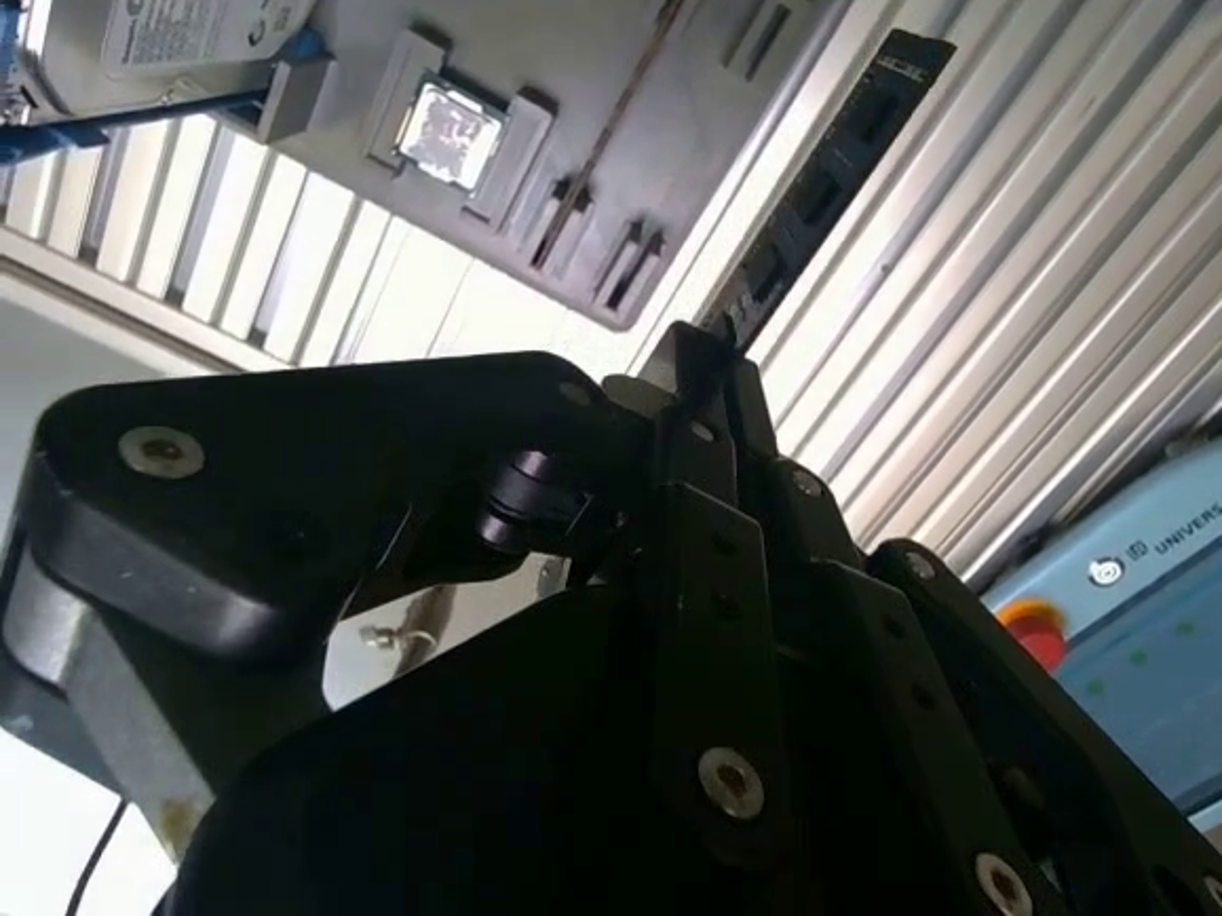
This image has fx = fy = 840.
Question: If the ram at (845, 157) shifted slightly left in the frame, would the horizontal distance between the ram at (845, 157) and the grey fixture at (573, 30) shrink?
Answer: Yes

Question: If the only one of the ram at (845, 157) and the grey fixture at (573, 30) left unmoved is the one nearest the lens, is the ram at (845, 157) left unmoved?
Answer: Yes

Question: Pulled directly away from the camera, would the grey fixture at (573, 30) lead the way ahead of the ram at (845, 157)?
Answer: Yes

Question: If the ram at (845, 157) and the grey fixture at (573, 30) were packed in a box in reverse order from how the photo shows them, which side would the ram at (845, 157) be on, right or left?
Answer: Left

